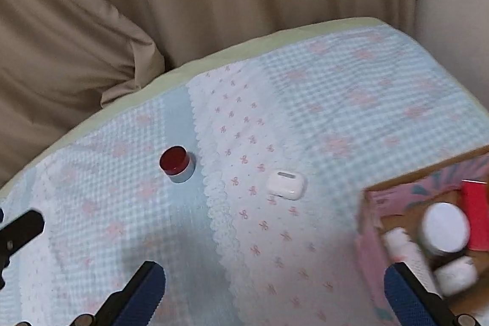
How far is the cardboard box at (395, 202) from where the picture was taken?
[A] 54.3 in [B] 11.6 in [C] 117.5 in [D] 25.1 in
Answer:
B
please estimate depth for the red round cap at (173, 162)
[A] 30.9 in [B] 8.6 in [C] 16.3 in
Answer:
C
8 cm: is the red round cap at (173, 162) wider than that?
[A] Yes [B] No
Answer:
B
